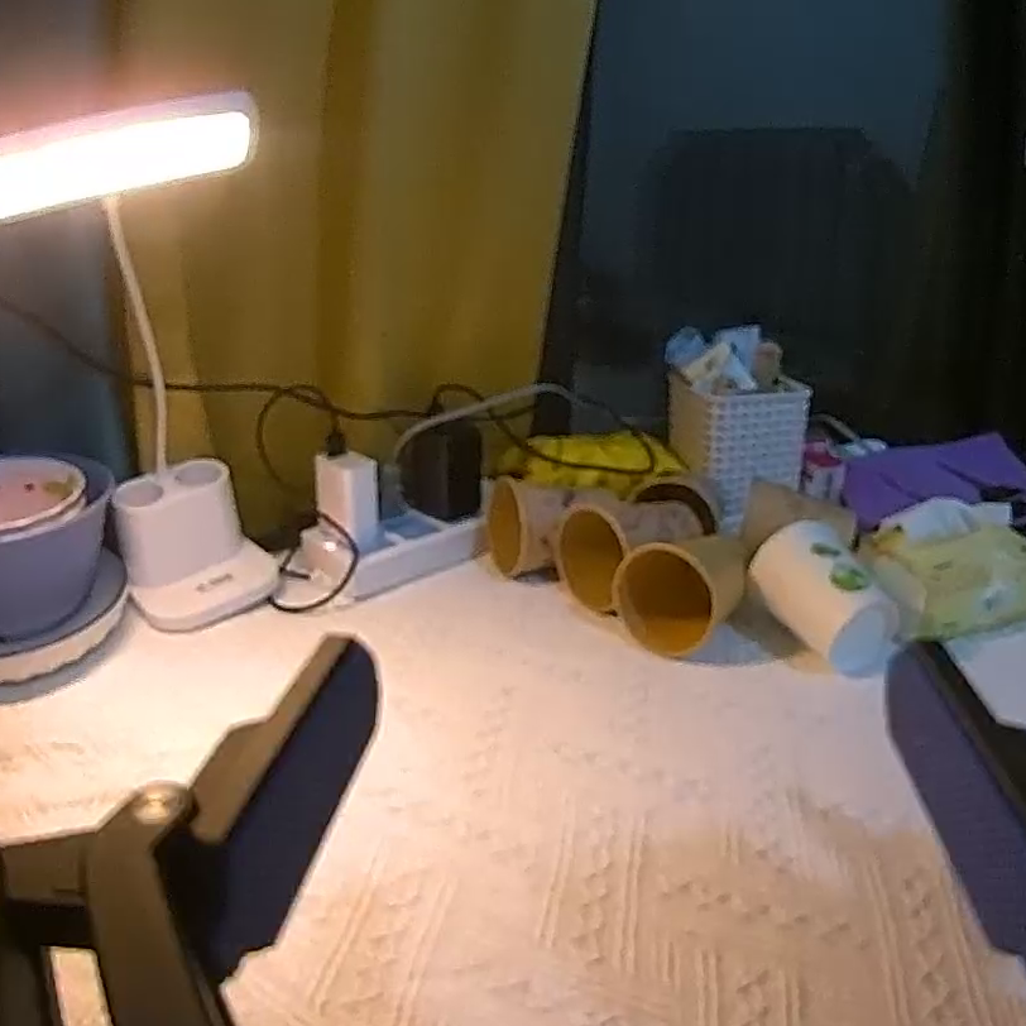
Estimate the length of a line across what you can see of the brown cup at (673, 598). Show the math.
Actual size ≈ 7.9 cm
Edges: (616, 607), (743, 589)
Size in pixels = sqrt((743 - 616)^2 + (607 - 589)^2) = 128 px
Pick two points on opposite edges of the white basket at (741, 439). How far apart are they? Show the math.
Actual size ≈ 11.1 cm
Edges: (672, 445), (802, 450)
Size in pixels = sqrt((802 - 672)^2 + (450 - 445)^2) = 130 px
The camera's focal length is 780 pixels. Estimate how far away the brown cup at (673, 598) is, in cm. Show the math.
Distance from the camera = focal length * actual size / size in pixels = 780 * 7.9 / 128 = 48.1 cm
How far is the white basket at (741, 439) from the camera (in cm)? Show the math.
Distance from the camera = focal length * actual size / size in pixels = 780 * 11.1 / 130 = 66.6 cm
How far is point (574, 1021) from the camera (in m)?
0.215
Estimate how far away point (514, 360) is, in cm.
59.7
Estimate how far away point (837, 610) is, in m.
0.426
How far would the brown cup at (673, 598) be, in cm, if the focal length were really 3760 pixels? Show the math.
Distance from the camera = focal length * actual size / size in pixels = 3760 * 7.9 / 128 = 232.1 cm
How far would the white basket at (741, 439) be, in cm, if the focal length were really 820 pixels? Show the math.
Distance from the camera = focal length * actual size / size in pixels = 820 * 11.1 / 130 = 70.0 cm
